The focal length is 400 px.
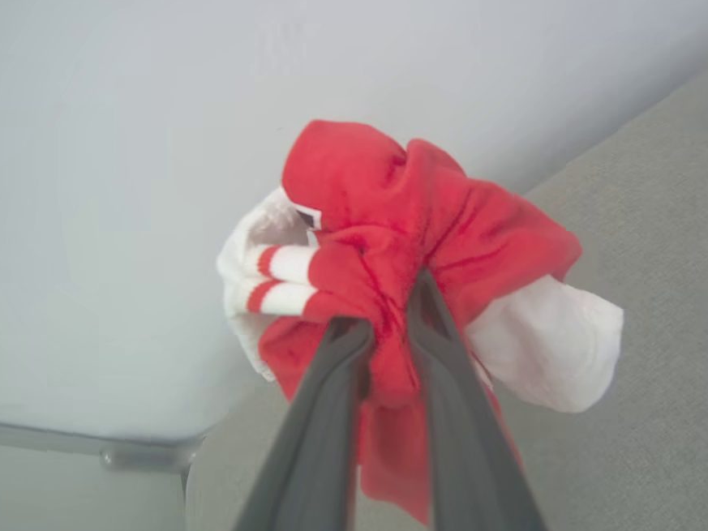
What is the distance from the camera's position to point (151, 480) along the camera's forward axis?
2.628 ft

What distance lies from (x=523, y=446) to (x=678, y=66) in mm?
709

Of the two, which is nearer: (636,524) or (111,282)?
(636,524)

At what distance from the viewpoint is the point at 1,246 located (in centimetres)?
44.2

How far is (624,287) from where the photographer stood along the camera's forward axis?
351mm

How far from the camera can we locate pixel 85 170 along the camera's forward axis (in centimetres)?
41.8

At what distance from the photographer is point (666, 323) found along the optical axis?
0.32 m

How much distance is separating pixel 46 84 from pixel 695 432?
60.4 cm

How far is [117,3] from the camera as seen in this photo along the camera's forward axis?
331 mm

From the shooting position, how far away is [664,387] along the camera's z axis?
0.979ft

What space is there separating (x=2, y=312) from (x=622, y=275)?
68.3cm

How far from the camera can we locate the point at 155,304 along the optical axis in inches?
22.57

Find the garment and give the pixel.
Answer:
(410, 222)

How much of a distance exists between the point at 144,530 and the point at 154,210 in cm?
59.3

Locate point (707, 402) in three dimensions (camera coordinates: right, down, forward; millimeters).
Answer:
(282, 112, 280)

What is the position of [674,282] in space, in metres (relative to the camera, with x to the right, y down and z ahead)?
(0.299, 0.017, 0.332)

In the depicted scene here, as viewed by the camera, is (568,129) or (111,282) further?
(568,129)

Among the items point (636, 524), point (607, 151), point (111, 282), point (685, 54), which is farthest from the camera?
point (685, 54)
